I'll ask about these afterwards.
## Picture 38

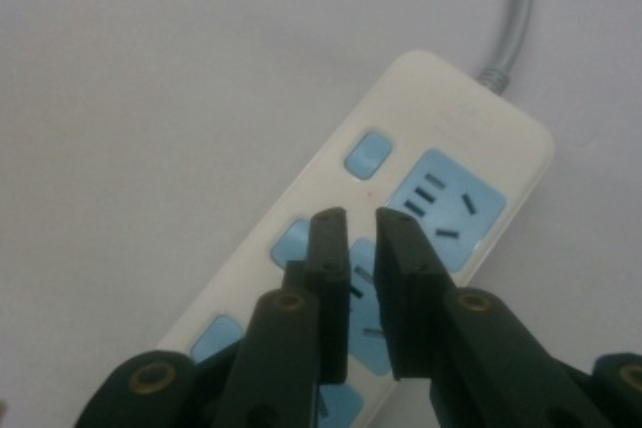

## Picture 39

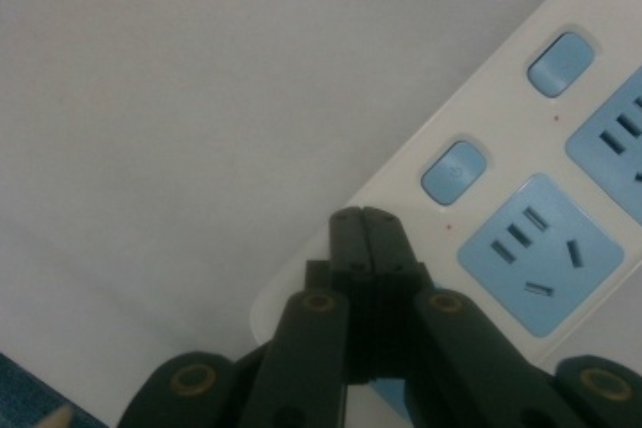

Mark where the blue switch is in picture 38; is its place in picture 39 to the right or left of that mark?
right
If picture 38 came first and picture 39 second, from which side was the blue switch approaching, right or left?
left
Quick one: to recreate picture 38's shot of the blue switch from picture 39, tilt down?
no
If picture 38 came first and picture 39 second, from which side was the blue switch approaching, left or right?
left
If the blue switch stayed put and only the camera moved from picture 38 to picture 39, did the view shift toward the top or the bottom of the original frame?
the bottom
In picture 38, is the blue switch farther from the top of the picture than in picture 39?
yes
